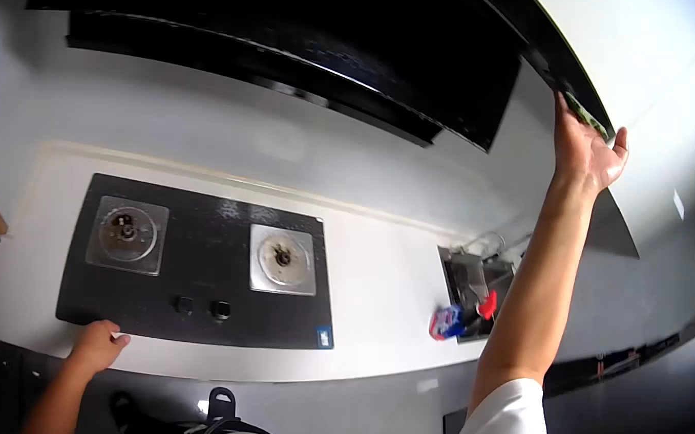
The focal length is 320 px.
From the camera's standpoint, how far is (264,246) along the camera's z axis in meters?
0.892

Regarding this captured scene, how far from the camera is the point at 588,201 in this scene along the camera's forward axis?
29.7 cm

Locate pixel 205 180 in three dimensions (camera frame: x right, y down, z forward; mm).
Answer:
(-413, -111, 850)

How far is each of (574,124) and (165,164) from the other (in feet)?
3.105

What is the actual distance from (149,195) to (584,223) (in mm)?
958

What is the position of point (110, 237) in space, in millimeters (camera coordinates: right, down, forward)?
(-602, 50, 636)

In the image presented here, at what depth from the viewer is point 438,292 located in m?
1.228

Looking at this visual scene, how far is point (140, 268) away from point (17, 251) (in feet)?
1.305

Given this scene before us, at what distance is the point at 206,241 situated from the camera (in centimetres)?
79.0

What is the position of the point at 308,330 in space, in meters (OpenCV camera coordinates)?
(-0.104, 0.320, 0.846)

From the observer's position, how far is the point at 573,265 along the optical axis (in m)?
0.306

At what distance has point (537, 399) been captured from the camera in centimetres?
26.7

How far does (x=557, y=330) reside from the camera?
30.5 centimetres

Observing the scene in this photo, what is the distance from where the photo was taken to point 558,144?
322 mm

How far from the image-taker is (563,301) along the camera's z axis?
0.998 feet

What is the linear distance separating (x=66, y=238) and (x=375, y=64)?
0.828 m

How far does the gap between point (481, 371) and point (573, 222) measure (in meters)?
0.210

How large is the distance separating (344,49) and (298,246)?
650mm
